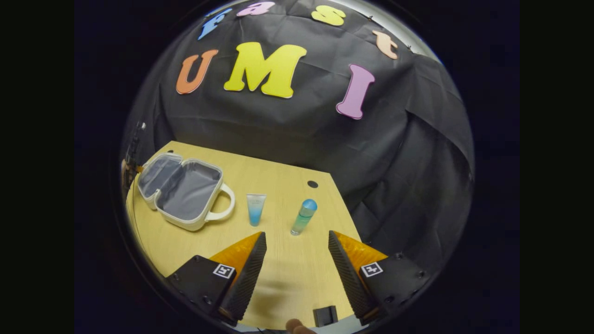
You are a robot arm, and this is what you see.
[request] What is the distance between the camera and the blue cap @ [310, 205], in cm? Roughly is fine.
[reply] 35
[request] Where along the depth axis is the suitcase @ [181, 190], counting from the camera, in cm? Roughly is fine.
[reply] 39
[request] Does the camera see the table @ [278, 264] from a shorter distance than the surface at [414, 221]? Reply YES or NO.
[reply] YES
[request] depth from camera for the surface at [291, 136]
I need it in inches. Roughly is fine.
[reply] 27
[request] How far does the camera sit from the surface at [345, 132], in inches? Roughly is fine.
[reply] 28
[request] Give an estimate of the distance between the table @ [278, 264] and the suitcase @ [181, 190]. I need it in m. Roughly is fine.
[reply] 0.43
